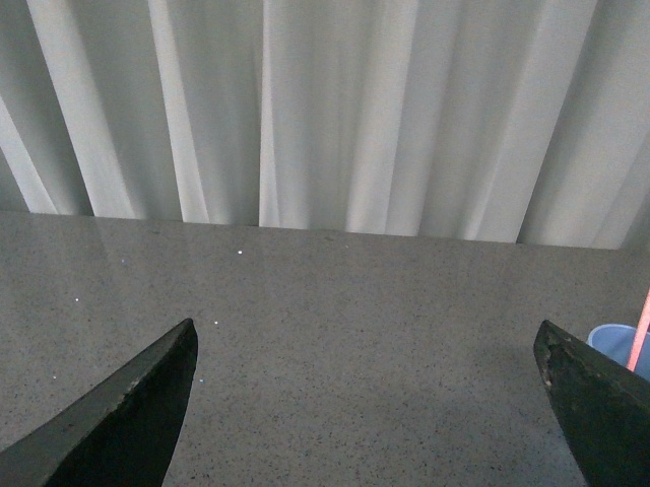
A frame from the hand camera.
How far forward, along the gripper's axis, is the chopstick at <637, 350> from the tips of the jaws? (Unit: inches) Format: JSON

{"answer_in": 5.8}

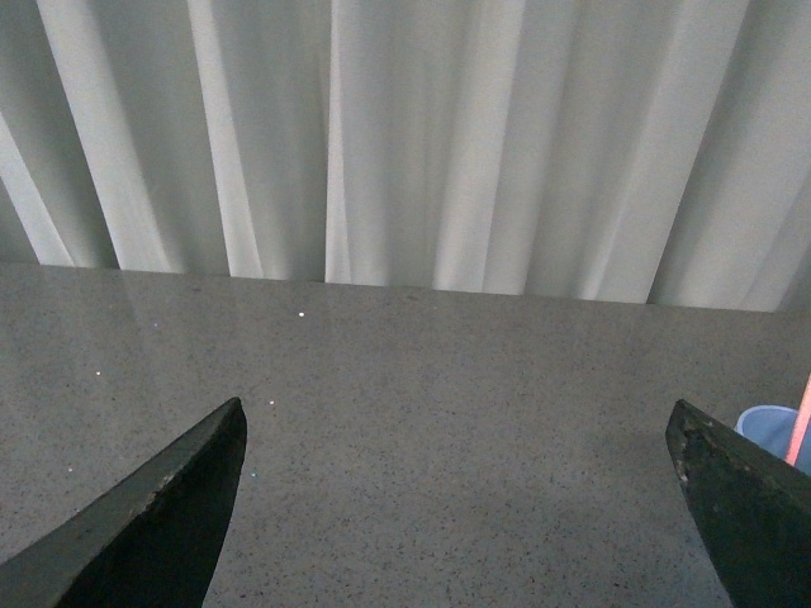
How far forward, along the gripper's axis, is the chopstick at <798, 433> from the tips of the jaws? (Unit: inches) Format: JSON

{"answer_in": 6.2}

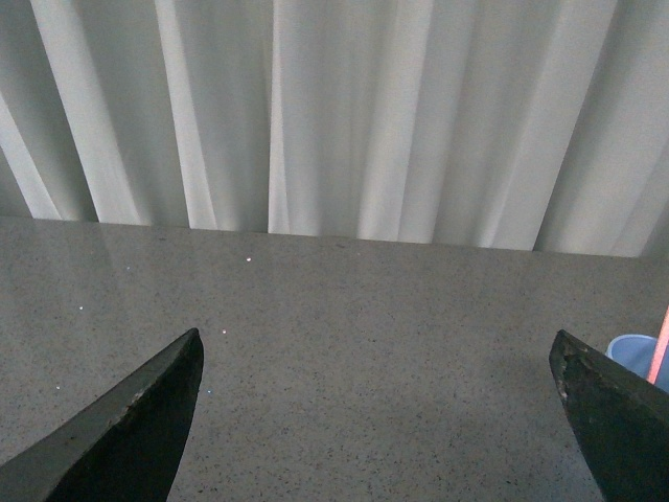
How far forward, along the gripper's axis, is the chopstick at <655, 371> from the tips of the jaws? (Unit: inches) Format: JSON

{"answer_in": 6.0}

